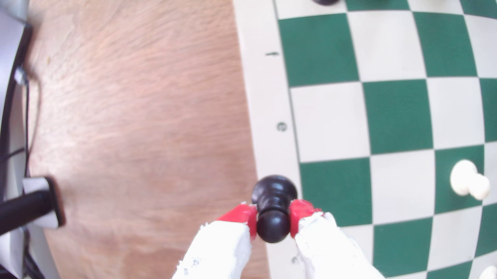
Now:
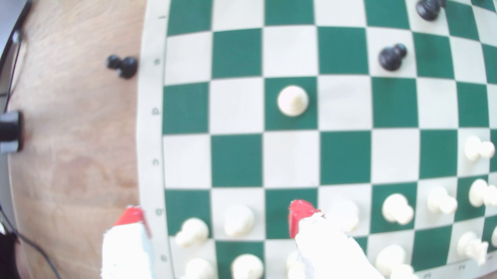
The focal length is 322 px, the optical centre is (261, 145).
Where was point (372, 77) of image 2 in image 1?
out of view
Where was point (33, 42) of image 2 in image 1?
[47, 84]
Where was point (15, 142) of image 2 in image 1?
[53, 217]
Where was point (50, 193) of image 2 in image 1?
out of view
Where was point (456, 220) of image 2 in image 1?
out of view
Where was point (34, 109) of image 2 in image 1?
[73, 179]
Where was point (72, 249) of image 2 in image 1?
out of view
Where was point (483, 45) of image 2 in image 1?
out of view
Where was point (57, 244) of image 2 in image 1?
out of view
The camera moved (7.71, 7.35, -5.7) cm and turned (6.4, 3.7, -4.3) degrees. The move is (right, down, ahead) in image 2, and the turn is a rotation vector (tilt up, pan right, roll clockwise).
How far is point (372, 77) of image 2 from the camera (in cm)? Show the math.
Same point in image 1: out of view, so can't triangulate
Depth by eye ~ 20.8 cm
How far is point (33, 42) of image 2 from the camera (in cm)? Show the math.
Same point in image 1: (47, 84)
Lens distortion: too large to triangulate
Depth by eye ~ 24.3 cm
